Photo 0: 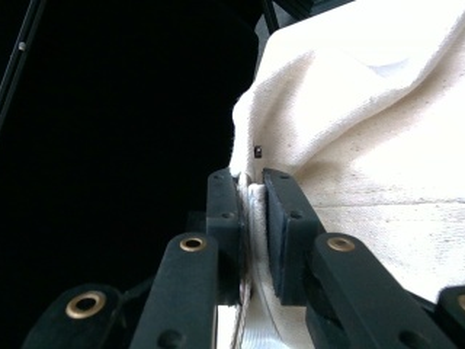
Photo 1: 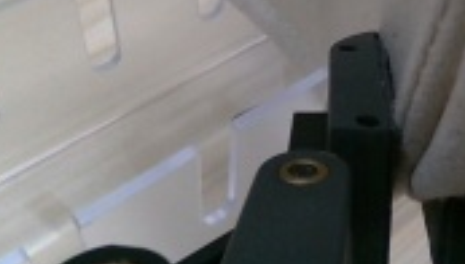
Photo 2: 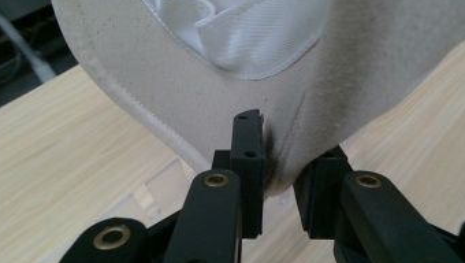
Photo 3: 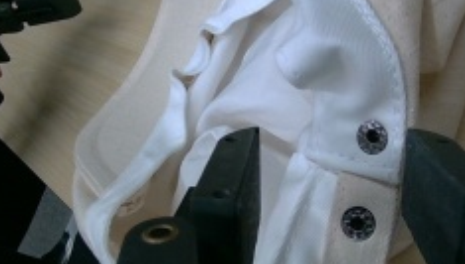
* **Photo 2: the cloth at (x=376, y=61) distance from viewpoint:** 65mm
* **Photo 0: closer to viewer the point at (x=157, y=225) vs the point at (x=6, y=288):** The point at (x=6, y=288)
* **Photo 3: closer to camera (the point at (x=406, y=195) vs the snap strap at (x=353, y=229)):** The point at (x=406, y=195)
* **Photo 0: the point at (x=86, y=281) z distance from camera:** 1068mm
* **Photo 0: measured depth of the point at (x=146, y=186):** 1147mm
